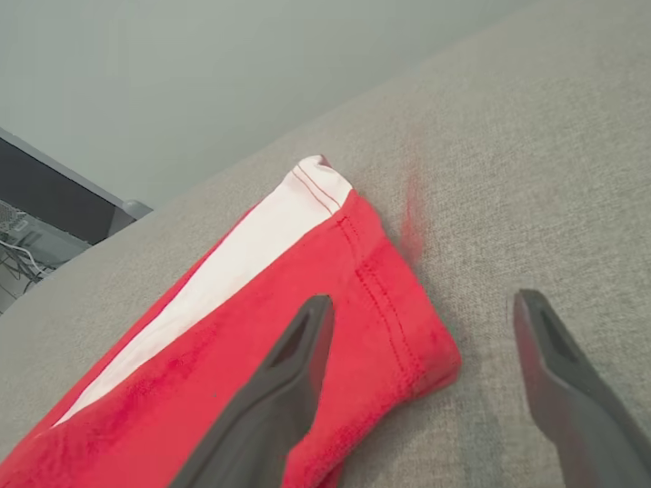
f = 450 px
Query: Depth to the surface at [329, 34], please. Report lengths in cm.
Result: approximately 57.5 centimeters
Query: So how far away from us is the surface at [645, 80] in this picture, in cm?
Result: approximately 15.5 centimeters
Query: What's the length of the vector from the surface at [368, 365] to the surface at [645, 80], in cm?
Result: approximately 15.2 centimeters
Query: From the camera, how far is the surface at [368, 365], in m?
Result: approximately 0.148 meters
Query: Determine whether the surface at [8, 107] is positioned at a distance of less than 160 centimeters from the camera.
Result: yes
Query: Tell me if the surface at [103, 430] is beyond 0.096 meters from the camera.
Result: yes
